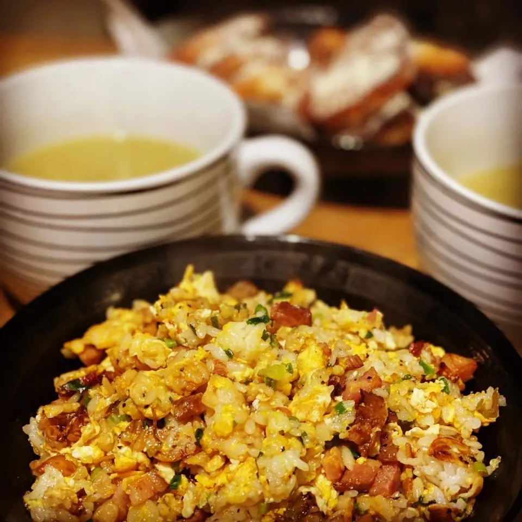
Q: what is distance of the mug handle to the camera
[A] 75.6 inches
[B] 46.4 inches
[C] 17.5 inches
[D] 28.5 inches
A: C
Q: How far back from the lens is the scrambled egg piece at x=311, y=403?
[A] 7.2 inches
[B] 12.8 inches
A: B
Q: How long is the creamy soup in mug at x=101, y=157, measured along its longest visible side?
[A] 5.9 inches
[B] 2.3 inches
[C] 3.7 inches
A: C
Q: What's the actual width across the mug handle?
[A] 2.4 inches
[B] 1.4 inches
A: B
Q: Determine whether the scrambled egg piece at x=311, y=403 is narrower than 1 inch.
[A] No
[B] Yes
A: B
Q: Which lies at the greater depth: the diced ham cube at x=358, y=478 or the creamy soup in mug at x=101, y=157?
[A] the creamy soup in mug
[B] the diced ham cube
A: A
